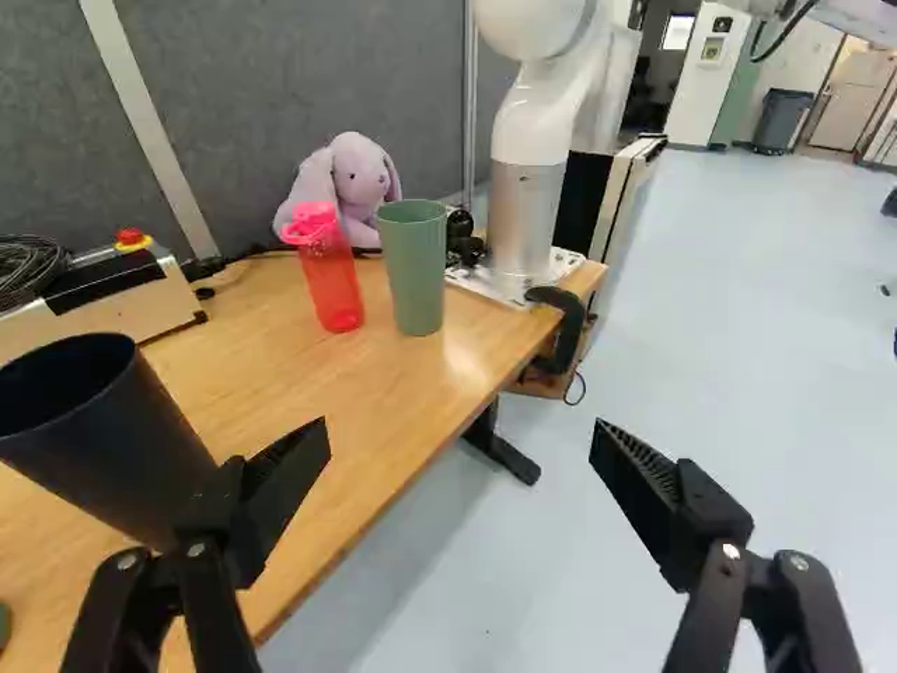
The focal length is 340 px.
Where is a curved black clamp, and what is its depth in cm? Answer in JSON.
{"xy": [550, 295], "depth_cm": 51.2}
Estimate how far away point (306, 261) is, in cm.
41.4
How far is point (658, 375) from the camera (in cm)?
137.6
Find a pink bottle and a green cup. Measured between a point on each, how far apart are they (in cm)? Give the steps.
Pink bottle: pixel (316, 234), depth ≈ 38.1 cm
Green cup: pixel (412, 225), depth ≈ 37.0 cm
Gap across the image ≈ 11.2 cm
Depth gap = 38.1 - 37.0 = 1.1 cm
Total distance = √(gap across the image² + depth gap²) = √(11.2² + 1.1²) = 11.3 cm
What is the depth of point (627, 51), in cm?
182.0
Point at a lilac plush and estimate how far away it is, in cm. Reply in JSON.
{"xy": [351, 174], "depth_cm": 57.3}
